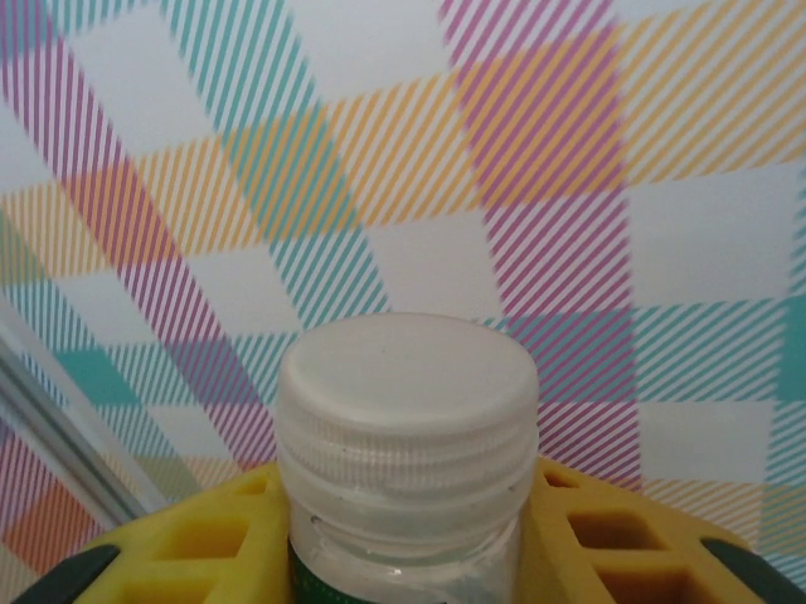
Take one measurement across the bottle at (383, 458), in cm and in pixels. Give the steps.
Physical size ≈ 3.7 cm
Edges: (278, 458), (535, 458)
Size in the image = 535 - 278 = 257 px
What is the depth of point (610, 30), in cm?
25.6
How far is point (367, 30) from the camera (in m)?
0.29
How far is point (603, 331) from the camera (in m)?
0.35
